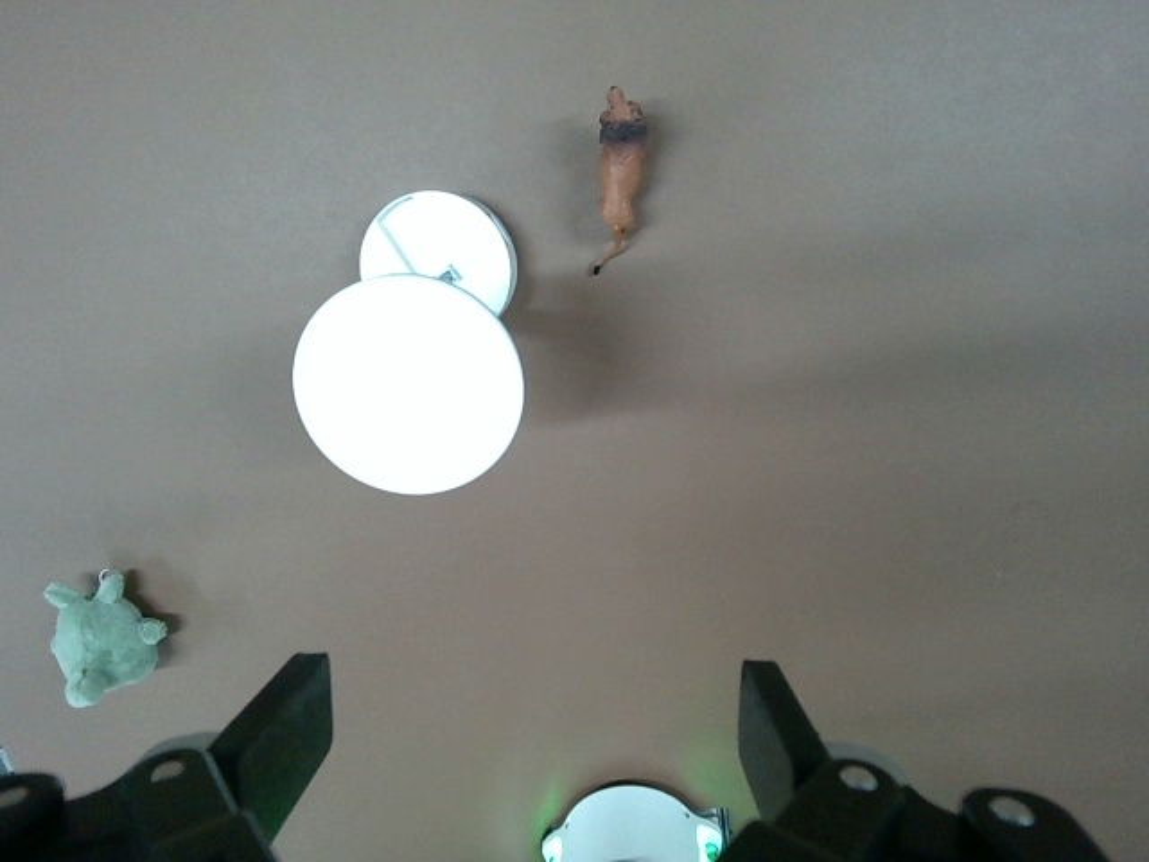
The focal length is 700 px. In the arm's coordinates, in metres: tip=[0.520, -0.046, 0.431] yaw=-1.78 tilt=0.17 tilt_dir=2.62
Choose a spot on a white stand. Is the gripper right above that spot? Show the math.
White stand: pixel (410, 369)
Where the gripper would land: (594, 383)
Gap right in the picture ≈ -0.085 m
Gap up in the picture ≈ 0.050 m
Picture right, in the arm's axes = (cos(yaw), sin(yaw)) = (cos(-1.78), sin(-1.78)) = (-0.208, -0.978)
Picture up, in the arm's axes = (-sin(yaw), cos(yaw)) = (0.978, -0.208)
Move = gap right × picture right + gap up × picture up = -0.085 × (-0.208, -0.978) + 0.050 × (0.978, -0.208) = (0.067, 0.073) m
New position = tip + move = (0.520, -0.046) + (0.067, 0.073) = (0.587, 0.027) m
Length of the move = √(0.067² + 0.073²) = 0.099 m
Lined up (within 0.02 m)? 0.099 ≥ 0.02, so no
